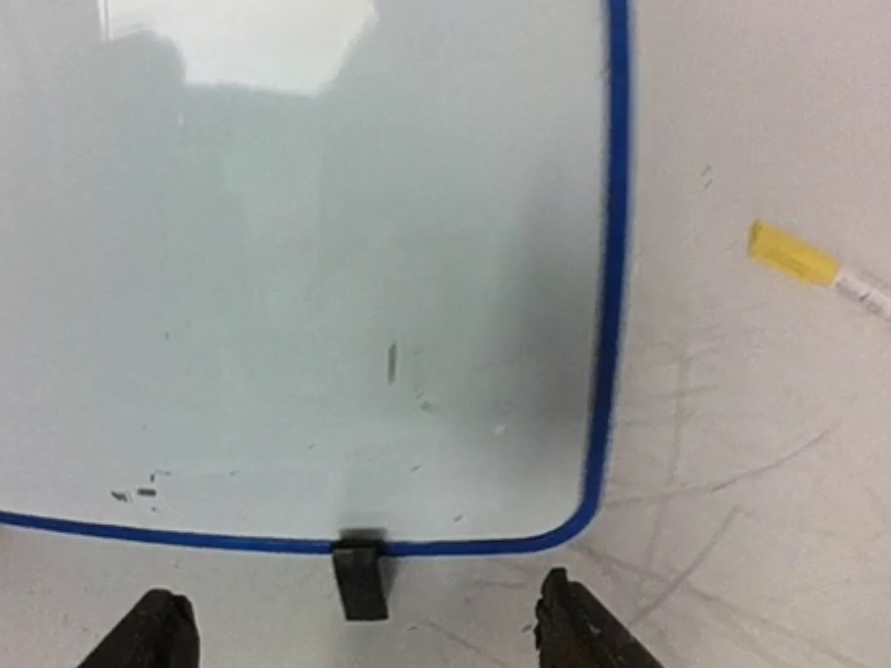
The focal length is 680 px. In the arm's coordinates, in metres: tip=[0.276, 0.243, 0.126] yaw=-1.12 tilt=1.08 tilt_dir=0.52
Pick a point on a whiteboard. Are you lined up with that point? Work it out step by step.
Whiteboard: at (185, 142)
Spot straight below the gripper: (416, 662)
Gap right in the image ≈ -0.040 m
Gap up in the image ≈ 0.096 m
Image right, in the arm's axes = (cos(yaw), sin(yaw)) = (cos(-1.12), sin(-1.12)) = (0.436, -0.900)
Image up, in the arm's axes = (-sin(yaw), cos(yaw)) = (0.900, 0.436)
Move = gap right × image right + gap up × image up = -0.040 × (0.436, -0.900) + 0.096 × (0.900, 0.436) = (0.069, 0.078) m
New position = tip + move = (0.276, 0.243) + (0.069, 0.078) = (0.345, 0.321) m
Length of the move = √(0.069² + 0.078²) = 0.104 m
Lined up (within 0.02 m)? 0.104 ≥ 0.02, so no
